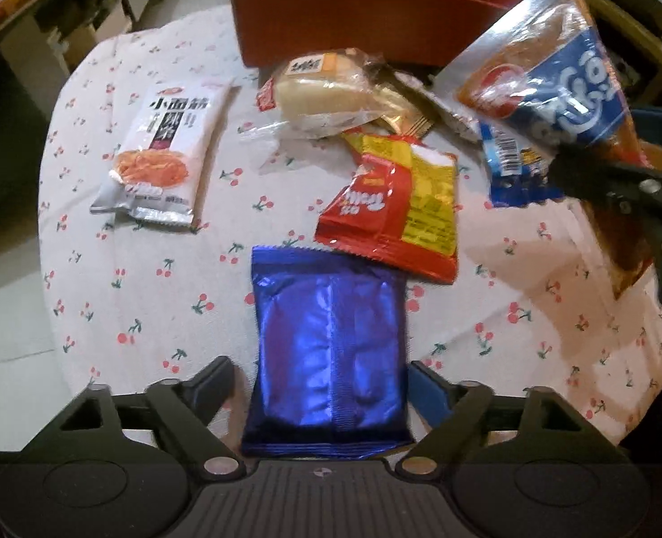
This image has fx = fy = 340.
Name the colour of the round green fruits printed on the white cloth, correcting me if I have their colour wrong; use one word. Red
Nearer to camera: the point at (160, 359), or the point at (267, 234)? From the camera's viewpoint, the closer of the point at (160, 359) and the point at (267, 234) is the point at (160, 359).
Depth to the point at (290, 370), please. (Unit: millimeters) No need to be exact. From where the picture was taken, the point at (290, 370) is about 136 mm away.
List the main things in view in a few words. Snack packets, patterned cloth, reddish-brown box, black gripper
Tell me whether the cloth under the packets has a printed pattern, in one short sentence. Yes, the cloth has a printed pattern.
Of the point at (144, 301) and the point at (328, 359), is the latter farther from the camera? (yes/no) no
